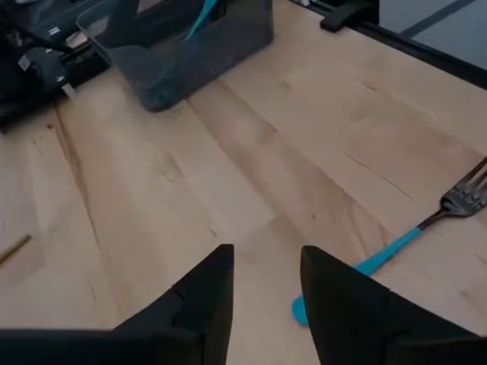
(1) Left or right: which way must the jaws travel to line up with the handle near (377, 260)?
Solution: right
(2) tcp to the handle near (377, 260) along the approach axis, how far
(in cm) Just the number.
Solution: 10.4
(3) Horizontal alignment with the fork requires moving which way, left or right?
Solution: right
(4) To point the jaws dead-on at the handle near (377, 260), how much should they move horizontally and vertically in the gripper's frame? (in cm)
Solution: 7.6 to the right, 5.5 down
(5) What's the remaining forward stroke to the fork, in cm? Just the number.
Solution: 12.7
